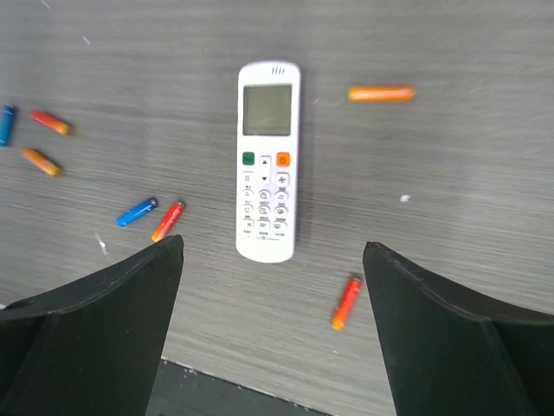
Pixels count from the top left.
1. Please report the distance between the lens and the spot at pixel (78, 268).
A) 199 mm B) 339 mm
B
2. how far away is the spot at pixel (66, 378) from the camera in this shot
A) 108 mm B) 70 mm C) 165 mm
B
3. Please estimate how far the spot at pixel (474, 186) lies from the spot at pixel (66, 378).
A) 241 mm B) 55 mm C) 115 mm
A
